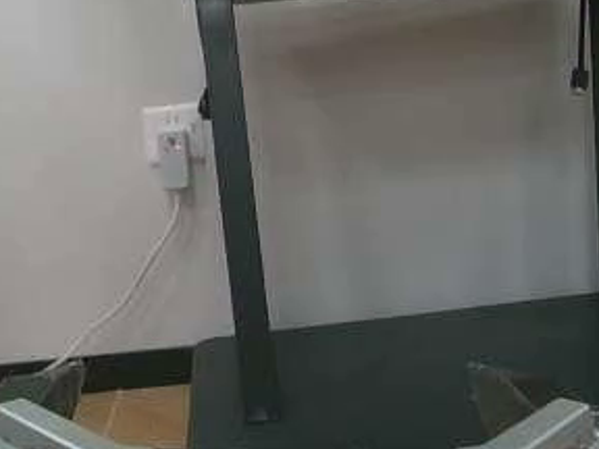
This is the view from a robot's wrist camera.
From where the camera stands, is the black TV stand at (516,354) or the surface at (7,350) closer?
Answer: black TV stand at (516,354)
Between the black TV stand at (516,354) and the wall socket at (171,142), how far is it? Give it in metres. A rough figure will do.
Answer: 0.56
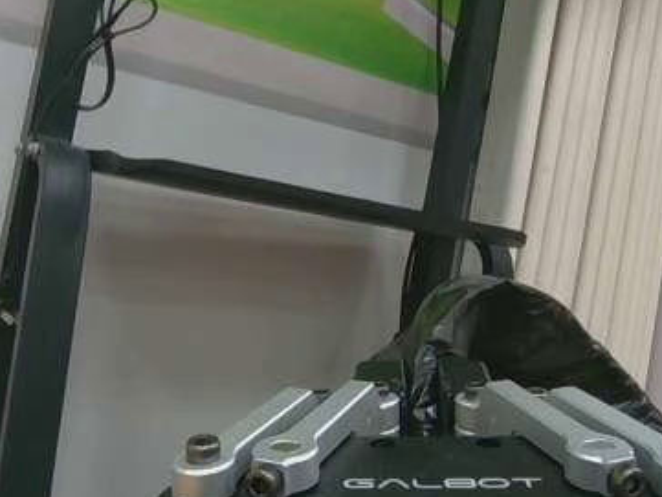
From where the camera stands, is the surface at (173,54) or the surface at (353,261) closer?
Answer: surface at (173,54)
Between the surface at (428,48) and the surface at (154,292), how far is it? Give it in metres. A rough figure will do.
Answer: 0.54
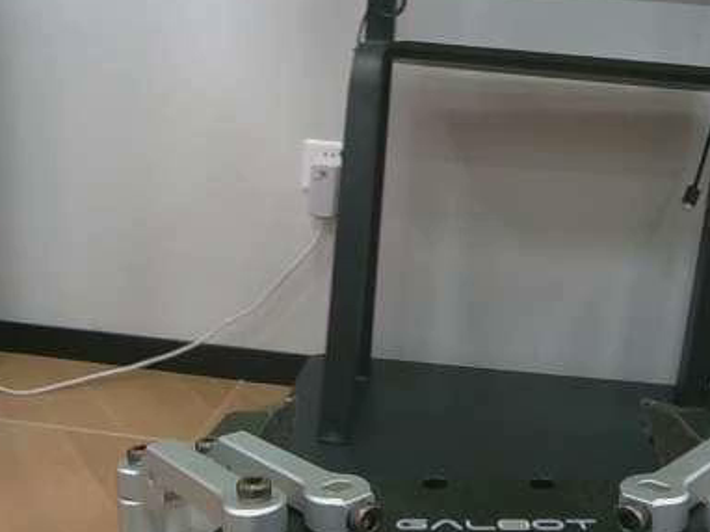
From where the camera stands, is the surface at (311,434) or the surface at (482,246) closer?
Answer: surface at (311,434)
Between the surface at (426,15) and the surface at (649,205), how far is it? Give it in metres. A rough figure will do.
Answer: 0.47
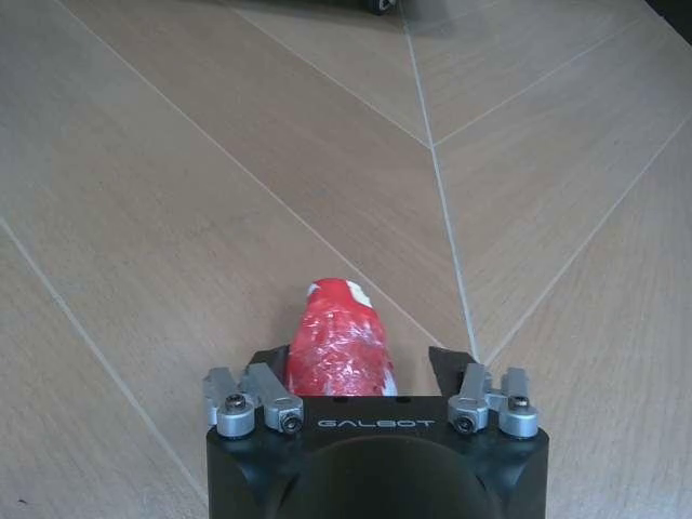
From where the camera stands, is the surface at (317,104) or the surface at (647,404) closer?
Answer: surface at (647,404)
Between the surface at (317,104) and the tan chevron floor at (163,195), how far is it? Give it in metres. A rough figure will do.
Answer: 0.16
